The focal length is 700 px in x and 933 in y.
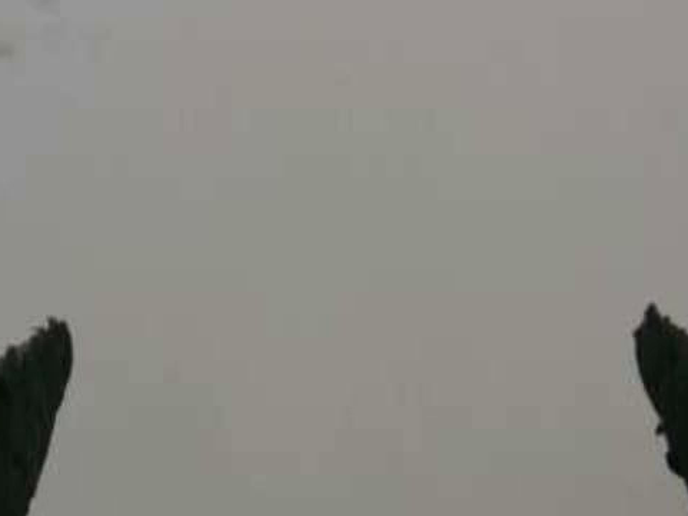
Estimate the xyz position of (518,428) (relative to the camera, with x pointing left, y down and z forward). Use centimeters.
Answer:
(-17.7, 13.2, 71.7)

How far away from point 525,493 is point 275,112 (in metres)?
0.396

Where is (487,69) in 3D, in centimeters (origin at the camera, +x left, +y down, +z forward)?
(-13.1, -12.9, 67.0)

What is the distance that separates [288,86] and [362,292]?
175mm

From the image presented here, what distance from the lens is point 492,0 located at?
0.661 metres

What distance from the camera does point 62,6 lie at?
77.1 cm

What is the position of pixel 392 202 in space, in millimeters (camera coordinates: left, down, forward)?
(-47, -40, 712)

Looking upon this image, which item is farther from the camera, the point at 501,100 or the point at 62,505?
the point at 62,505

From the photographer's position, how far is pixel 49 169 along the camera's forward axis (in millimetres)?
807

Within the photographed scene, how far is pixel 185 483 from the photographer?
0.828 m

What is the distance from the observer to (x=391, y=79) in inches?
27.36

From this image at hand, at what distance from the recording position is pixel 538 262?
686mm

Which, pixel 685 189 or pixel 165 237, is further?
pixel 165 237

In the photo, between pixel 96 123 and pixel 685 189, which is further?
pixel 96 123

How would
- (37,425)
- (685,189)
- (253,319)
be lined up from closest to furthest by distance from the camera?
(37,425), (685,189), (253,319)

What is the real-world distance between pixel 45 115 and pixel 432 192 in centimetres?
44.9

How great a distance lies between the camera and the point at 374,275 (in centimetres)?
72.9

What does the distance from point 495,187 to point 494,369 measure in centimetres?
13.8

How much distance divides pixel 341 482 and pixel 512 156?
322 mm

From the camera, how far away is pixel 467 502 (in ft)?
2.436

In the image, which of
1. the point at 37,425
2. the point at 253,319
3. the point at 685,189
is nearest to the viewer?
the point at 37,425

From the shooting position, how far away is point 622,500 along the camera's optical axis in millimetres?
702

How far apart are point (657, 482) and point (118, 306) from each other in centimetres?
60.2
